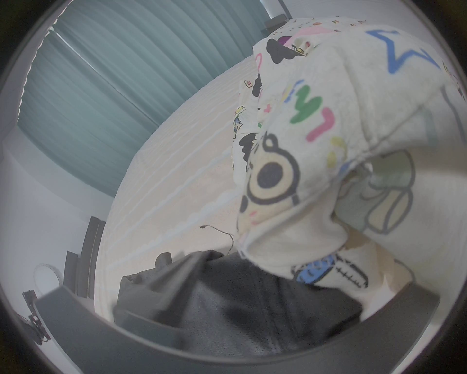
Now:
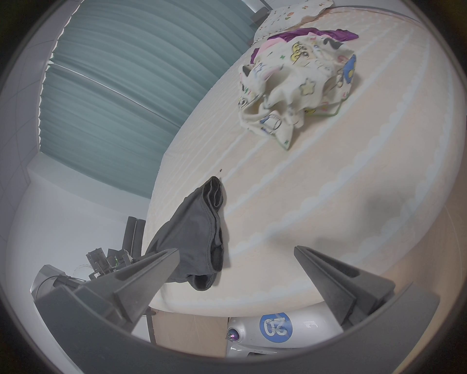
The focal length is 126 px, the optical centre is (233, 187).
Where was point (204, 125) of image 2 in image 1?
[178, 136]
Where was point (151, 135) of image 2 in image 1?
[126, 129]
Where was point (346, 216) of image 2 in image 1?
out of view
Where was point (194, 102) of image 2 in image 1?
[180, 101]
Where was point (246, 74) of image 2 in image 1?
[277, 60]
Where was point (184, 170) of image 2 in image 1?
[140, 202]
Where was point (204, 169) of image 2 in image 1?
[160, 225]
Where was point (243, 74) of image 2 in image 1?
[265, 60]
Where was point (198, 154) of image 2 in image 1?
[158, 186]
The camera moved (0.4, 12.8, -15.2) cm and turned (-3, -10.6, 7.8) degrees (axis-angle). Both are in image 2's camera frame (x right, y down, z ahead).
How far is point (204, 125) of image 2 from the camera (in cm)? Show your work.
Match in image 1: (178, 136)
Lens distortion: too large to triangulate
Depth by eye ≈ 57.4 cm
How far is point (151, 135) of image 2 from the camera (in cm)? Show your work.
Match in image 1: (126, 129)
Lens distortion: too large to triangulate
Depth by eye ≈ 147.9 cm
